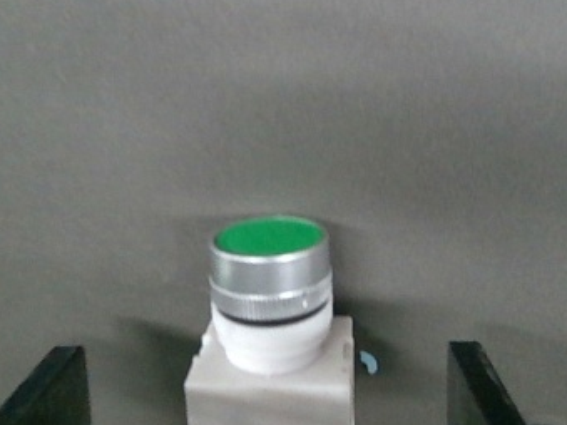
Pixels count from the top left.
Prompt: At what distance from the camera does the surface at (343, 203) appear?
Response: 0.157 metres

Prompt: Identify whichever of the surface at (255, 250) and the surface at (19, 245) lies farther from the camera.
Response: the surface at (19, 245)

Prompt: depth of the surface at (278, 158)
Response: 0.155 metres

